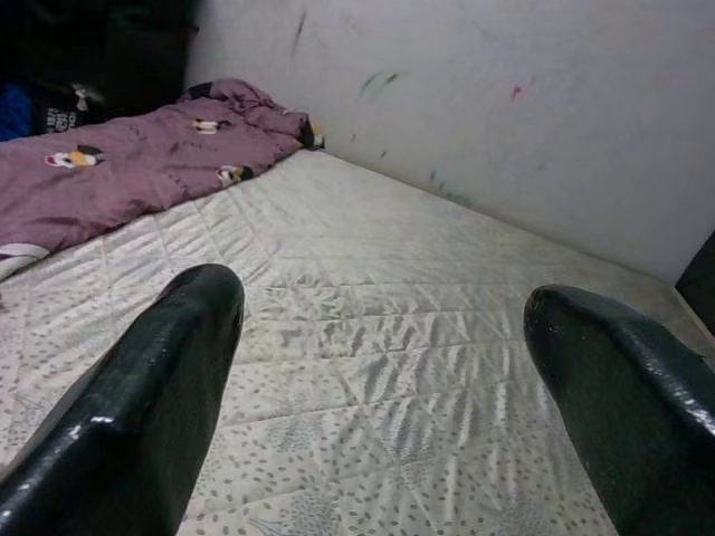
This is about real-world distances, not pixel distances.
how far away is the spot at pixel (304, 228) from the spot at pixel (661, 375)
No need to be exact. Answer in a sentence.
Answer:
The spot at pixel (661, 375) and the spot at pixel (304, 228) are 98 centimeters apart.
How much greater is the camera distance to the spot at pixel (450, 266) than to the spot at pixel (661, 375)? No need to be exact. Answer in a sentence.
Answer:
Relative to the camera, the spot at pixel (450, 266) is deeper than the spot at pixel (661, 375) by 101 centimeters.
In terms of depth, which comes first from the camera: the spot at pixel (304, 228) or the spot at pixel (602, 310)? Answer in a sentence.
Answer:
Between the spot at pixel (304, 228) and the spot at pixel (602, 310), the one that comes first in depth is the spot at pixel (602, 310).
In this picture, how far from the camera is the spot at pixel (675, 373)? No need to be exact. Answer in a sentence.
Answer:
In this image, the depth of the spot at pixel (675, 373) is roughly 6 centimeters.
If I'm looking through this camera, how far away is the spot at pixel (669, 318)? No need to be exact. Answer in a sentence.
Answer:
The camera sees the spot at pixel (669, 318) at a depth of 118 centimeters.
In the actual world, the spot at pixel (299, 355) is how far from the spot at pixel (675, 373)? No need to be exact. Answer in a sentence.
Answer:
The 3D distance between the spot at pixel (299, 355) and the spot at pixel (675, 373) comes to 62 centimeters.
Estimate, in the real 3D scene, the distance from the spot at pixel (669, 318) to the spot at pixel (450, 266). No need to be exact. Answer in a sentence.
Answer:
The spot at pixel (669, 318) and the spot at pixel (450, 266) sit about 62 centimeters from each other.
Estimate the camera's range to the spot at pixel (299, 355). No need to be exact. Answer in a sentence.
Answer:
Seen from the camera, the spot at pixel (299, 355) lies at a depth of 66 centimeters.
